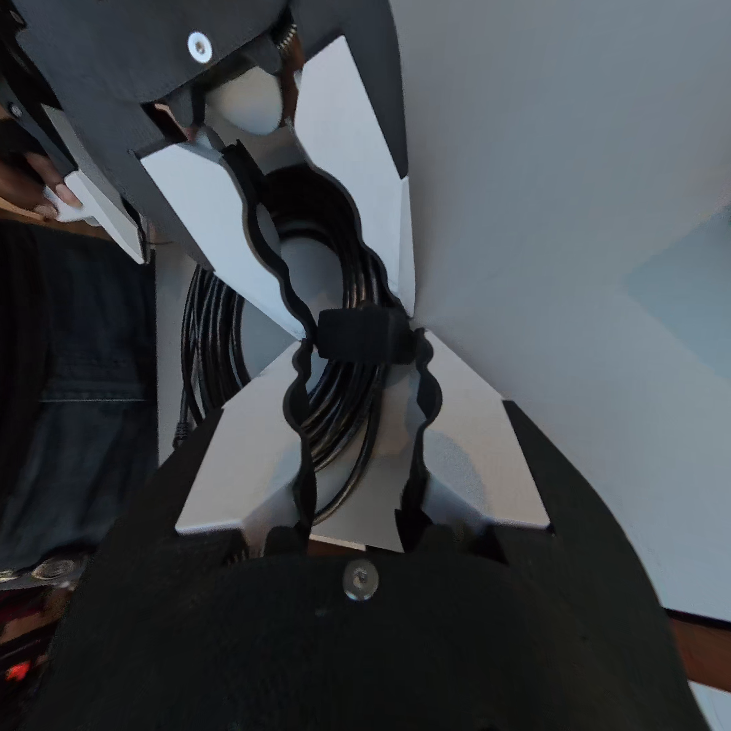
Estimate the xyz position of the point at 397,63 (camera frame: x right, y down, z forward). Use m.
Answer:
(0.009, -0.087, 0.089)

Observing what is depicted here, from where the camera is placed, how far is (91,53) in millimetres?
81

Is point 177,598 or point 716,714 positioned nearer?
point 177,598

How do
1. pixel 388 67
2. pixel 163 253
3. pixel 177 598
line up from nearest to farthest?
pixel 177 598 → pixel 388 67 → pixel 163 253

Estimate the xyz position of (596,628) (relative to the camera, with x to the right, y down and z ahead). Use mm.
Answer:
(36, 41, 48)

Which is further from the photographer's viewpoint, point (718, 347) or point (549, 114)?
point (549, 114)

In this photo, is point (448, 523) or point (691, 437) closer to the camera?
point (448, 523)

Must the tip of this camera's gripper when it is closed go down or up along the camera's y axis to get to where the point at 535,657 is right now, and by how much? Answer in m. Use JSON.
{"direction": "down", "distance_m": 0.053}

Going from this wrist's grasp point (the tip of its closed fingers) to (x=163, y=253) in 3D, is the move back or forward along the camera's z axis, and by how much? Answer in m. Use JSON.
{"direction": "forward", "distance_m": 0.176}

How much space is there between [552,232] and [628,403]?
2.83 inches

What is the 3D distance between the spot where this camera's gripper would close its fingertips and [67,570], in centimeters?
36.5

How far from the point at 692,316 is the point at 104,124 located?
0.646 ft

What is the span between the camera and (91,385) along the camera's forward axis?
279 mm

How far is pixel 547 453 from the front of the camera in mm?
77

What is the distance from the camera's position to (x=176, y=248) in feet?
1.032

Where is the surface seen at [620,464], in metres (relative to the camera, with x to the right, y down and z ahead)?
(0.091, 0.035, 0.109)

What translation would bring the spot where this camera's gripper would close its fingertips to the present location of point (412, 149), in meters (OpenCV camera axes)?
(0.027, -0.102, 0.011)

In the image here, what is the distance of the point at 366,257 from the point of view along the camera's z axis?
15.2cm

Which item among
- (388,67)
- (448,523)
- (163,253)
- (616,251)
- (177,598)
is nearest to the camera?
(177,598)

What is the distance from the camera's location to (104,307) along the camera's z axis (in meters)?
0.302

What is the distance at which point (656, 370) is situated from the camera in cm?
10.6

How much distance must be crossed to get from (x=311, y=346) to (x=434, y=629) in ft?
0.375

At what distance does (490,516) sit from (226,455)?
6.3 cm

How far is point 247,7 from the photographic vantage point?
0.078 meters

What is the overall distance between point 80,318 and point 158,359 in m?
0.071

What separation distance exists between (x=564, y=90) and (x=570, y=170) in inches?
1.36

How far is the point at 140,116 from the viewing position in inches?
3.67
